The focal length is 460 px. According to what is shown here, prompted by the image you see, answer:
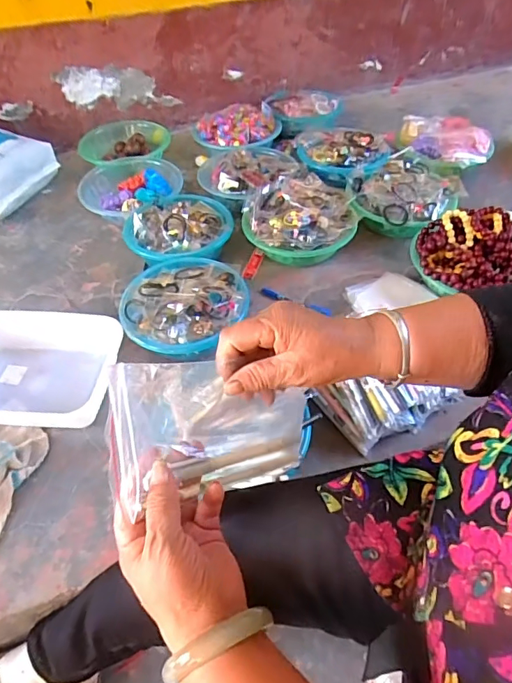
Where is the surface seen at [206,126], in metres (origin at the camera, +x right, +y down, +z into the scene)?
(-0.138, -0.595, 1.284)

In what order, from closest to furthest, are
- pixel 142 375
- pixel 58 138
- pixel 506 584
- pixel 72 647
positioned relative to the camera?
pixel 506 584
pixel 142 375
pixel 72 647
pixel 58 138

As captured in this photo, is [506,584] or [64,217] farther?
[64,217]

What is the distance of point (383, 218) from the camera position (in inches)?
39.25

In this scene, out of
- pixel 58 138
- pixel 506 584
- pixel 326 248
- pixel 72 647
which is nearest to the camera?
pixel 506 584

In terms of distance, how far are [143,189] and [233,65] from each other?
55.1 cm

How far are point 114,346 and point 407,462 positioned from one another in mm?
540

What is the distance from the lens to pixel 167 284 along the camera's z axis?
2.753ft

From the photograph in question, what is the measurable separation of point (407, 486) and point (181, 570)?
0.848 feet

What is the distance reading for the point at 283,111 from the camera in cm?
132.5

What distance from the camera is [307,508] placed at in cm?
46.1

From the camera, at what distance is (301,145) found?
1.185 meters

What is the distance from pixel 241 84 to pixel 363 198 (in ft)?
2.291

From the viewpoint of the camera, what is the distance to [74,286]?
98.0 cm

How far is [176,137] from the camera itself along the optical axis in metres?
1.390

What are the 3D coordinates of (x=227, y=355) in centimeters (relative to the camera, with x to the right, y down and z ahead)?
(-2.2, 1.0, 34.6)

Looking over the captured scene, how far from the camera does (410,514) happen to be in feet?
1.438

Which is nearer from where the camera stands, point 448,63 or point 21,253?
point 21,253

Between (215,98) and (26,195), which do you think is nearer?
(26,195)

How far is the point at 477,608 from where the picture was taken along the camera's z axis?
0.246 meters

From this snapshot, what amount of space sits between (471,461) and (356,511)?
7.56 inches

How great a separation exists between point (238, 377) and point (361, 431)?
0.401 m

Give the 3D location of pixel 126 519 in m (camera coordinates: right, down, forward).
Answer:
(-0.093, 0.129, 0.334)
